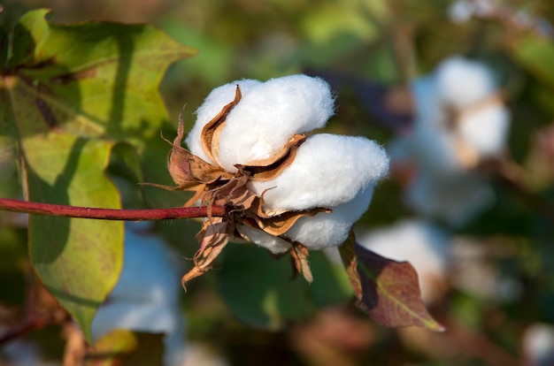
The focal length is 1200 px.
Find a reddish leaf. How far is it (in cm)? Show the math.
Pixel: (386, 288)
Edges: (342, 245), (442, 331)
Span in pixels = sqrt((442 - 342)^2 + (331 - 245)^2) = 132 px
True span ≈ 4.8 cm
Distance from the camera = focal length * true span / span in pixels = 1200 * 4.8 / 132 = 43.6 cm
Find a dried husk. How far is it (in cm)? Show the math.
Pixel: (233, 194)
Edges: (181, 112), (309, 280)
Span in pixels = sqrt((309 - 181)^2 + (280 - 112)^2) = 211 px
True span ≈ 7.0 cm
Distance from the camera = focal length * true span / span in pixels = 1200 * 7.0 / 211 = 39.8 cm
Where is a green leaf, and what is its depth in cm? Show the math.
Pixel: (277, 285)
Edges: (217, 278), (350, 293)
Span in pixels = sqrt((350 - 217)^2 + (293 - 278)^2) = 134 px
True span ≈ 6.5 cm
Distance from the camera = focal length * true span / span in pixels = 1200 * 6.5 / 134 = 58.2 cm
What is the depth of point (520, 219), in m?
0.80
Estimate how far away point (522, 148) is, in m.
0.71
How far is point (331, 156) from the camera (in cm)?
38.9
